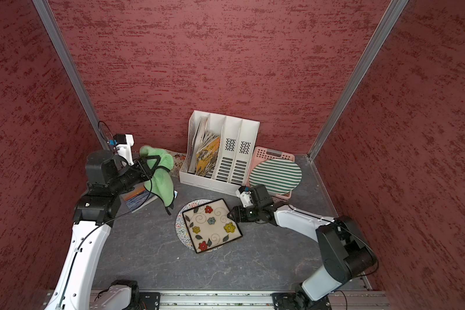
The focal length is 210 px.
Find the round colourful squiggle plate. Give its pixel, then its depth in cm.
(182, 231), 92.5 cm
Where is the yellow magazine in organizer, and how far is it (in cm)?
(205, 158), 101.1 cm
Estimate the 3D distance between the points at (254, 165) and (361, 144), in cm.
48.0
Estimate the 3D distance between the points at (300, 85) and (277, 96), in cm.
10.0
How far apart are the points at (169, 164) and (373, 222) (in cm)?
83.2
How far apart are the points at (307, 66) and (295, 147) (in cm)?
47.0
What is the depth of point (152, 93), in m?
0.969
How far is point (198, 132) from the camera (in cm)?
98.0
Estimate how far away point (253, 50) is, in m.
0.830
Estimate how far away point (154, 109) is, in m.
1.045
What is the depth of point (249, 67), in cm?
88.1
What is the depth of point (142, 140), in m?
1.175
